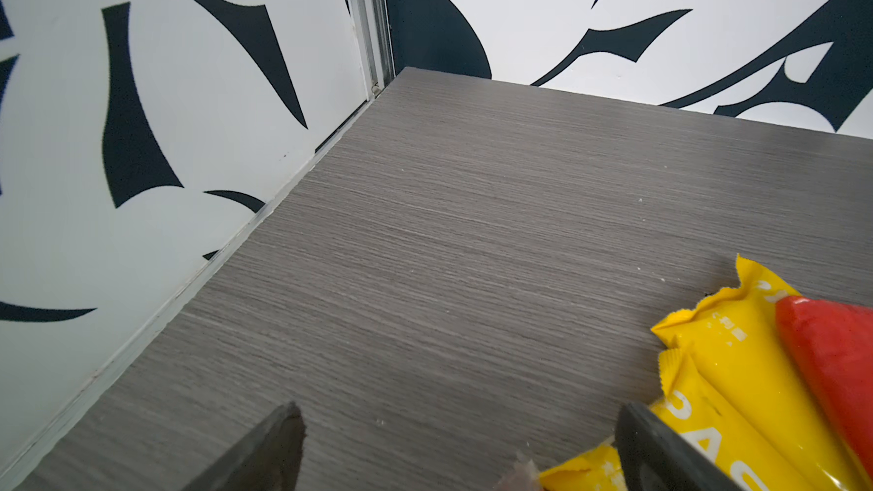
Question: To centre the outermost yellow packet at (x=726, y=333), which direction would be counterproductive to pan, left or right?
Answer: left

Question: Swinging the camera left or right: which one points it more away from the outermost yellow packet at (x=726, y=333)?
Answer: left

